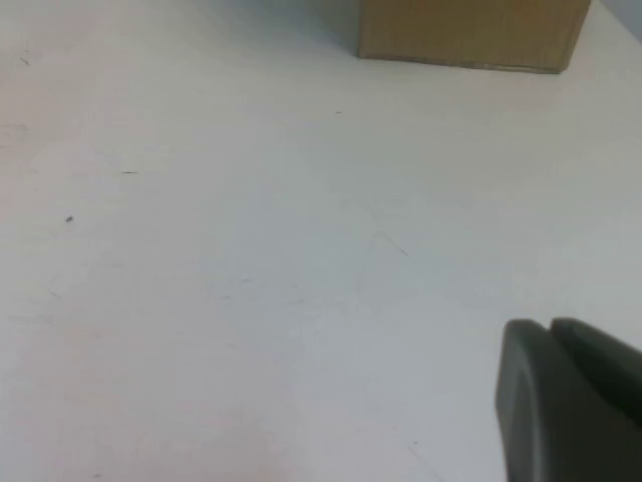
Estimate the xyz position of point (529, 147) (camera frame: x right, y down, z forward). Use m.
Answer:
(0.133, -0.062, 0.375)

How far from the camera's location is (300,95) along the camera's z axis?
0.414m

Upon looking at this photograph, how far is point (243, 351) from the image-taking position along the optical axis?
0.259 metres

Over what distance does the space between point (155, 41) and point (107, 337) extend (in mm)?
287

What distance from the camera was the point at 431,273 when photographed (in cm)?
29.5

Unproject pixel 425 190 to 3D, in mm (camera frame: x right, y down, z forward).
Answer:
(64, -33, 343)

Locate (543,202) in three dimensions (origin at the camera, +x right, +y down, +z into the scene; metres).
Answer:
(0.127, -0.025, 0.336)

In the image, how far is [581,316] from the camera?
27.7 centimetres

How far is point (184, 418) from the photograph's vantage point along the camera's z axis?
9.29 inches

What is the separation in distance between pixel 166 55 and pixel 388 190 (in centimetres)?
21.7

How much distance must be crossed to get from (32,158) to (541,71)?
0.347 metres

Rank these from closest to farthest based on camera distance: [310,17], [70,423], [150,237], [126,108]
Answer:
[70,423]
[150,237]
[126,108]
[310,17]

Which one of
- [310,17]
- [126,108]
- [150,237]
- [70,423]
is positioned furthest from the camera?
[310,17]

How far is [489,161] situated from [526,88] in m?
0.096

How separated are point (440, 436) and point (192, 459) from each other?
94 millimetres

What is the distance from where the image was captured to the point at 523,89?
0.426m

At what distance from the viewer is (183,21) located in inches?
19.53

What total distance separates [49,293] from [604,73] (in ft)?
1.302

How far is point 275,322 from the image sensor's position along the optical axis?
27.1 centimetres

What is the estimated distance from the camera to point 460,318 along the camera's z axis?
0.903 feet

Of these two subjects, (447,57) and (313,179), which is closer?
(313,179)

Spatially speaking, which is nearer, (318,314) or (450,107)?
(318,314)

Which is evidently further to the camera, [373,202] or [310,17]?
[310,17]
